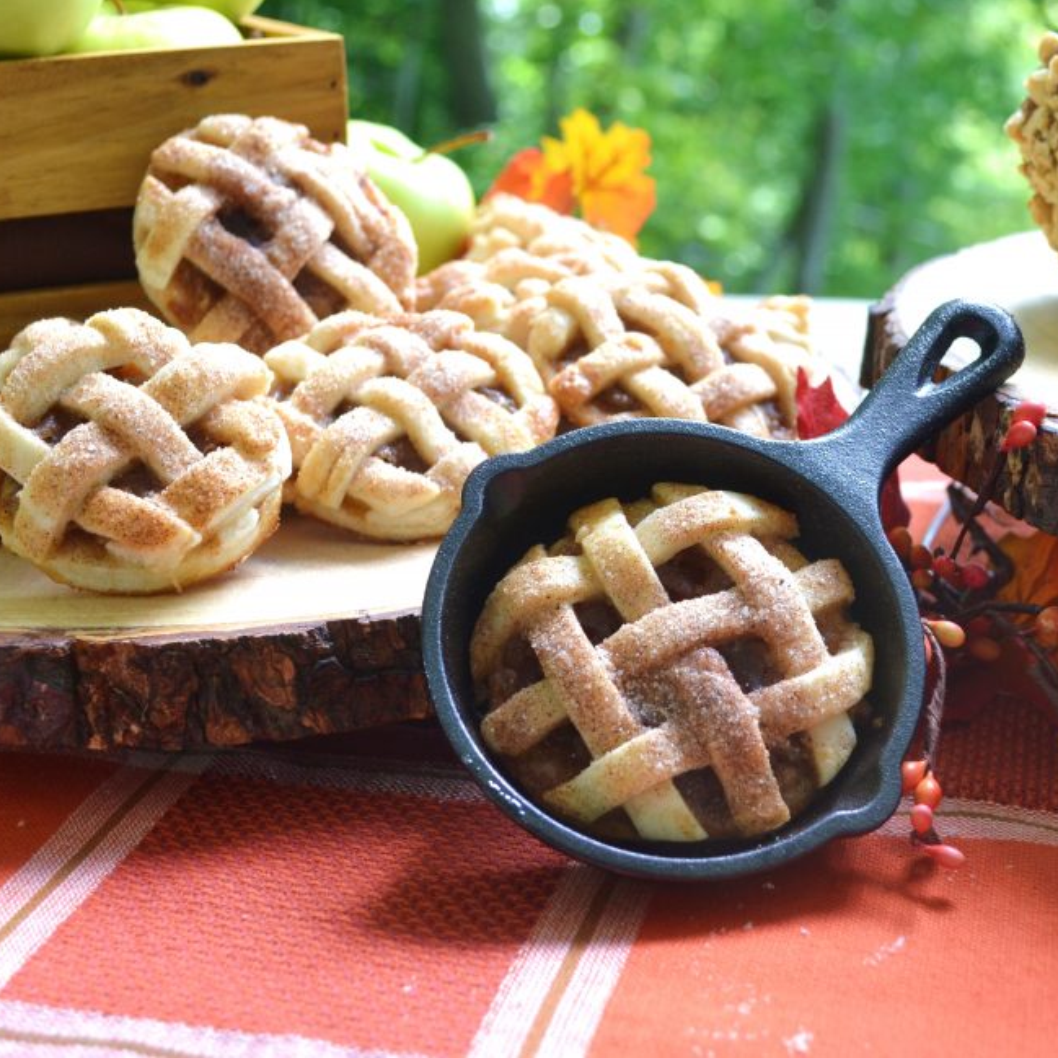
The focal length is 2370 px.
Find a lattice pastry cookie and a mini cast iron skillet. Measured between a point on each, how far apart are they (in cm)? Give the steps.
Lattice pastry cookie: at (670, 667), depth ~ 44.9 cm
Mini cast iron skillet: at (773, 478), depth ~ 47.1 cm
Difference in the image plane ~ 4.2 cm
Depth difference = 47.1 - 44.9 = 2.2 cm
Straight-line distance = sqrt(difference in the image plane**2 + depth difference**2) = sqrt(4.2**2 + 2.2**2) = 4.7 cm
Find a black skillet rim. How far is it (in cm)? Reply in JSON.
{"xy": [718, 851], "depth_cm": 44.3}
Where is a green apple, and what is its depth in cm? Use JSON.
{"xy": [154, 28], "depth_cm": 60.9}
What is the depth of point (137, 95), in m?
0.587
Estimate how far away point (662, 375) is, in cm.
53.8
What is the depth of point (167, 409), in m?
0.489
